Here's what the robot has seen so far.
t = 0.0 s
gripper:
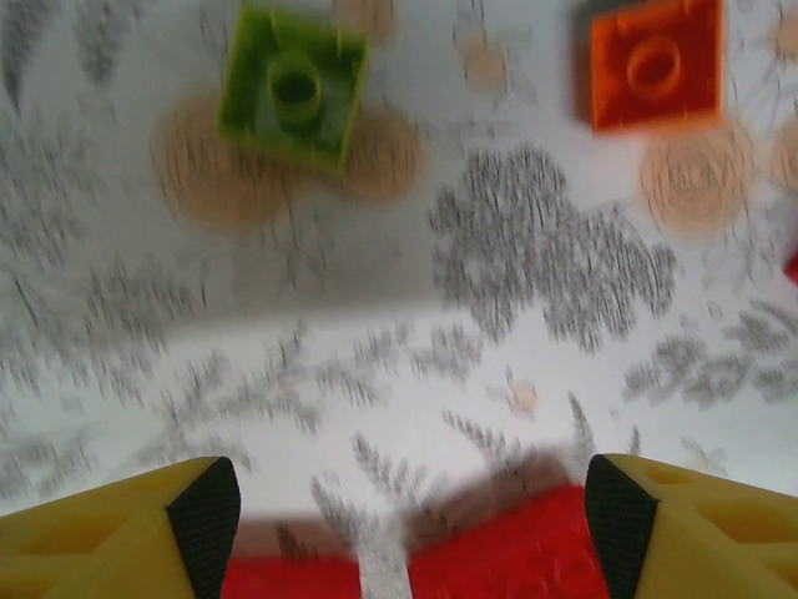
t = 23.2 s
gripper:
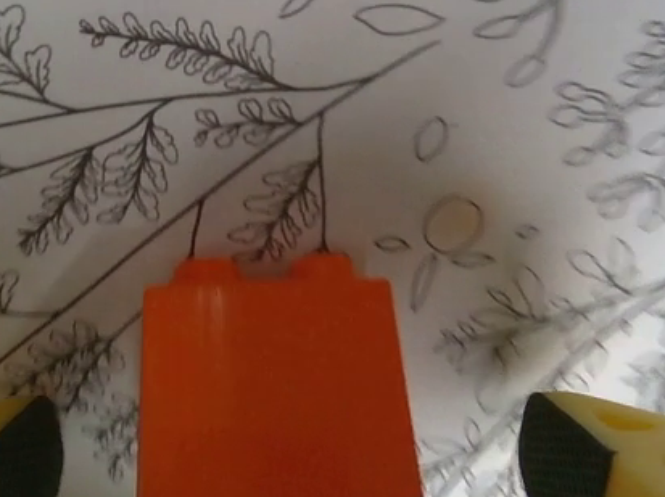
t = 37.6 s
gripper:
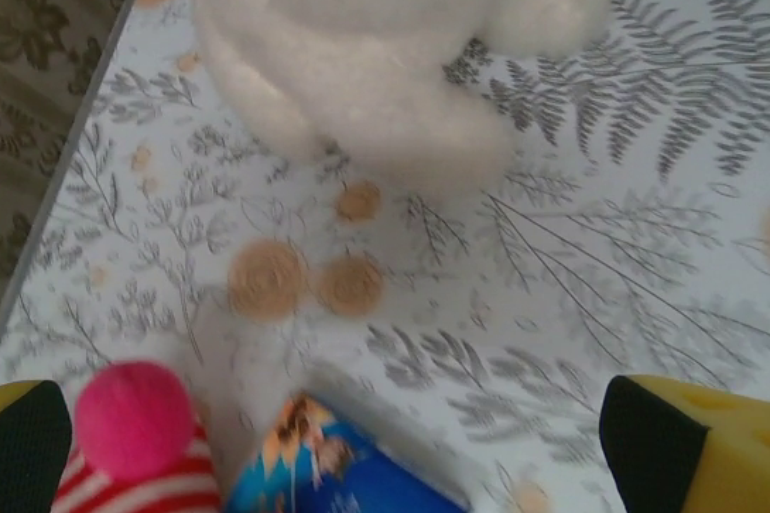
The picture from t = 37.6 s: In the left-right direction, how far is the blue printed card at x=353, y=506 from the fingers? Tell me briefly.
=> Maybe 0.008 meters right.
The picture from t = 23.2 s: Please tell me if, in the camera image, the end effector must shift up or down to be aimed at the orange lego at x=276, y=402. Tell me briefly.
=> Direction: up.
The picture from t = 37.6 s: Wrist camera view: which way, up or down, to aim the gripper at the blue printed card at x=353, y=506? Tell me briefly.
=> Camera frame says down.
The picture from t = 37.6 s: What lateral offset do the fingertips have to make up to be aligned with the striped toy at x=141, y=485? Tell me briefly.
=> Around 0.063 meters left.
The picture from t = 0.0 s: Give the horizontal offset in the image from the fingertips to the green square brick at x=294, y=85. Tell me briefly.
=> About 0.029 meters left.
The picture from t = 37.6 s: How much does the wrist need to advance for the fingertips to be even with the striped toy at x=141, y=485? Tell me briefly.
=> 0.054 meters or so.
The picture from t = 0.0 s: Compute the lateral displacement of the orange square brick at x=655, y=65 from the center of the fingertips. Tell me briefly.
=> For the orange square brick at x=655, y=65: 0.067 meters right.
